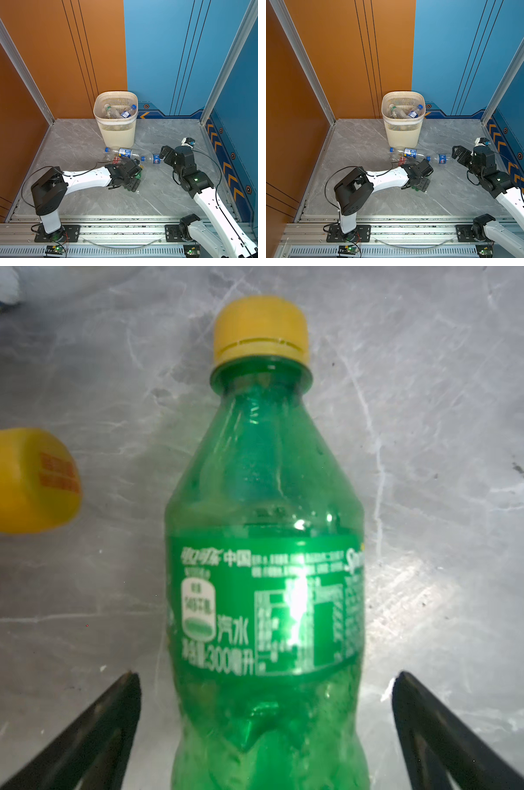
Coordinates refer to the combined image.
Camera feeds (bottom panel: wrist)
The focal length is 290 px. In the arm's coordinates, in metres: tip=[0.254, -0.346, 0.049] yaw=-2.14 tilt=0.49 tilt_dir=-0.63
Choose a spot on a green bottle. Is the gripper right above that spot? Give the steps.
Green bottle: at (265, 547)
Going straight down, the gripper lands at: (262, 650)
Offset right in the picture ≈ -0.001 m
Offset up in the picture ≈ 0.046 m
Picture right, in the arm's axes = (cos(yaw), sin(yaw)) = (cos(-2.14), sin(-2.14)) = (-0.539, -0.842)
Picture up, in the arm's axes = (-sin(yaw), cos(yaw)) = (0.842, -0.539)
Move = offset right × picture right + offset up × picture up = -0.001 × (-0.539, -0.842) + 0.046 × (0.842, -0.539) = (0.039, -0.024) m
New position = tip + move = (0.254, -0.346) + (0.039, -0.024) = (0.293, -0.370) m
Distance to move = √(0.039² + (-0.024)²) = 0.046 m
Lined up (within 0.02 m)? 0.046 ≥ 0.02, so no
